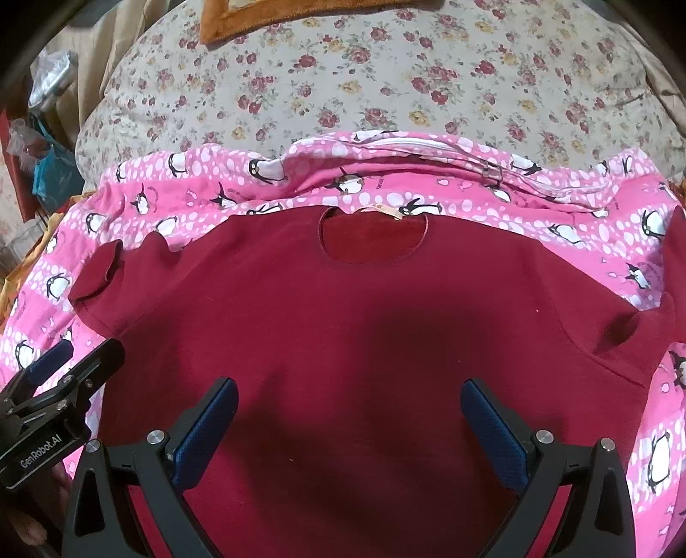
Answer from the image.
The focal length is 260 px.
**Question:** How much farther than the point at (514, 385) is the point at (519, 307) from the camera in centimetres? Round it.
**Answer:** Roughly 3 centimetres.

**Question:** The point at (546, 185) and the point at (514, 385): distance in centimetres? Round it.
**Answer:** Roughly 28 centimetres.

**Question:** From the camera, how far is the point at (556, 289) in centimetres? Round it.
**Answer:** Roughly 16 centimetres.

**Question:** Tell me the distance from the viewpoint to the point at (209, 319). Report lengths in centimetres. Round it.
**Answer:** Roughly 18 centimetres.

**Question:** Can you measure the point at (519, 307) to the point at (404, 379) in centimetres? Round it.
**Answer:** Roughly 10 centimetres.

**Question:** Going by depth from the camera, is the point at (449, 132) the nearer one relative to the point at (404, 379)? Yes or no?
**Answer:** No.

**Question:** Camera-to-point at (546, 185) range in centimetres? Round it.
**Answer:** Roughly 24 centimetres.

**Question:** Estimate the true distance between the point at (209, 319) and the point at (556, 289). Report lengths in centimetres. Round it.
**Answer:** Roughly 27 centimetres.

